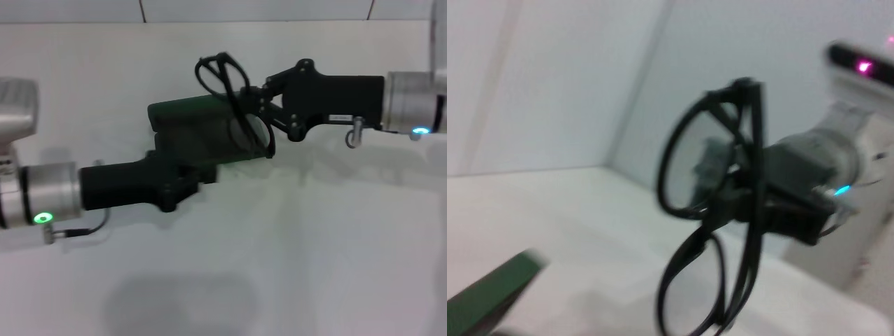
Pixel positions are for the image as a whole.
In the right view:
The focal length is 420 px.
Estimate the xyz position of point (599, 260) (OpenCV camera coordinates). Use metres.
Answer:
(-0.074, 0.100, 0.472)

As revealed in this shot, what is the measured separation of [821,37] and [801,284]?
1.350ft

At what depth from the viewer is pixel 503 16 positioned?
0.456 m

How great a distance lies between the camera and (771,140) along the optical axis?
2.489 ft

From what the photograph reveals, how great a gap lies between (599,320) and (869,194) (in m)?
1.576

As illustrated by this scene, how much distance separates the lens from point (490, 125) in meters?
0.512

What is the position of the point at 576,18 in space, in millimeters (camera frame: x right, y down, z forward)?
(-119, -201, 568)

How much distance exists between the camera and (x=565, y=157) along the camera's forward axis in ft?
2.300

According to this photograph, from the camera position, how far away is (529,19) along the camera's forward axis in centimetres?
49.1

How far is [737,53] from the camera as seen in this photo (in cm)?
76.5

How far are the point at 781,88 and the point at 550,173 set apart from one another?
417 millimetres

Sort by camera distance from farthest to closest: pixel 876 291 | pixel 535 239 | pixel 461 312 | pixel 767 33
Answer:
1. pixel 876 291
2. pixel 767 33
3. pixel 535 239
4. pixel 461 312

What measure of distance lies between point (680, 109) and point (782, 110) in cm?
18.8

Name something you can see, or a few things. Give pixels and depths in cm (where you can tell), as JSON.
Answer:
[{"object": "case", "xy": [489, 293], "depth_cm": 20.6}, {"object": "black glasses", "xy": [715, 209]}]

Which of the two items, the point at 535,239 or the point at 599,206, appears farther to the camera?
the point at 599,206

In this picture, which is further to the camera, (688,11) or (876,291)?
(876,291)

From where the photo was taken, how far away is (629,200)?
72.0cm

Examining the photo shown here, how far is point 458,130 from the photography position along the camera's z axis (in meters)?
0.472
